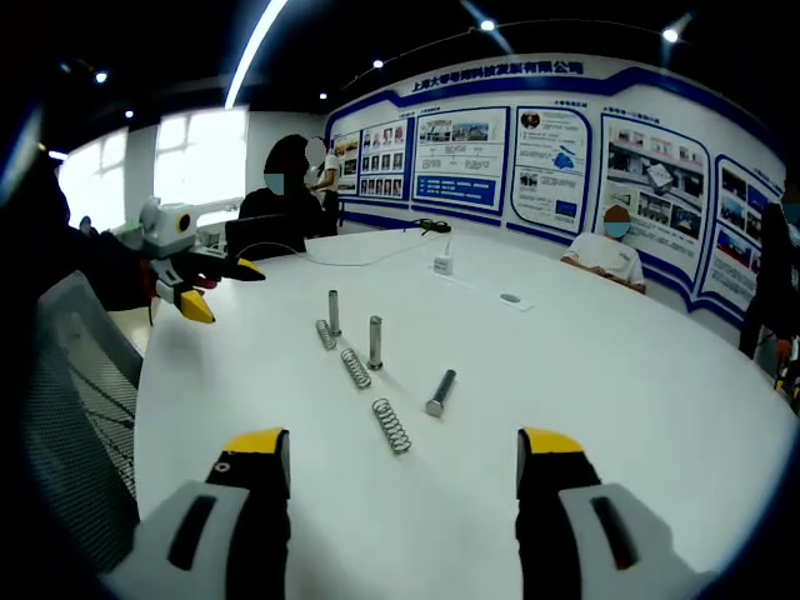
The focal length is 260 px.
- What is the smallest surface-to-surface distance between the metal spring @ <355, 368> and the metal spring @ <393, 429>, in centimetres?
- about 2.8 cm
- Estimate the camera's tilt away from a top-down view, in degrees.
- about 66°
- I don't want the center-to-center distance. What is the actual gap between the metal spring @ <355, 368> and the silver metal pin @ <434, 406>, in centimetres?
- about 6.1 cm
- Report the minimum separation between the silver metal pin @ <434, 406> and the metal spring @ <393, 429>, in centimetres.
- about 2.8 cm
